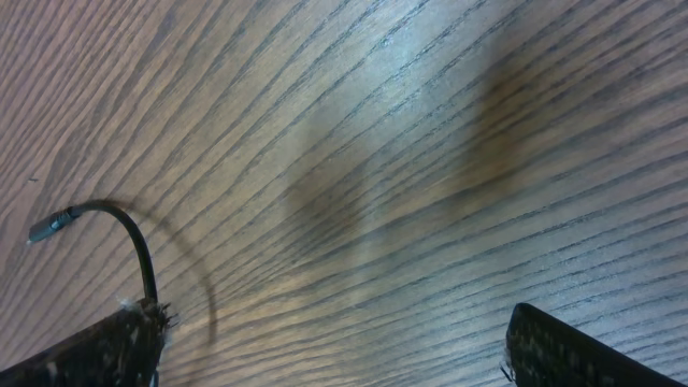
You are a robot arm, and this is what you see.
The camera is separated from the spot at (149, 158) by 17.0 cm.
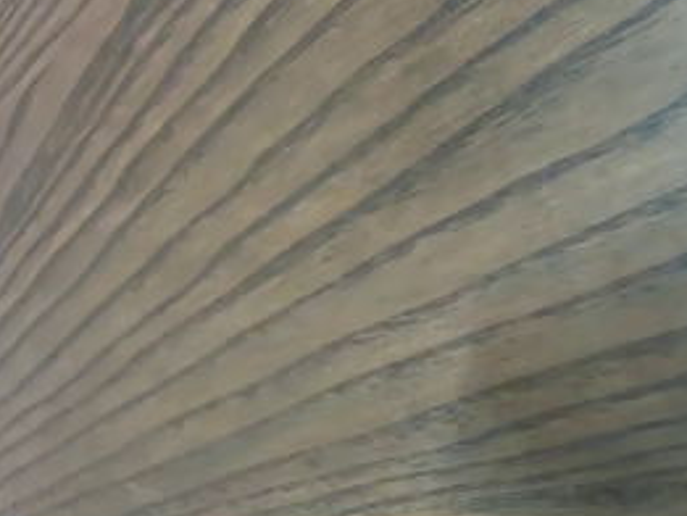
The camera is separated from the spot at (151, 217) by 20.1 cm.
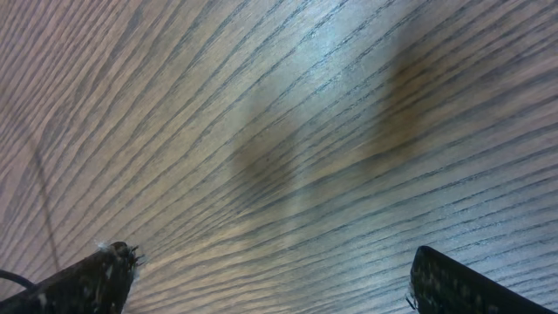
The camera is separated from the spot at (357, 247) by 14.7 cm.
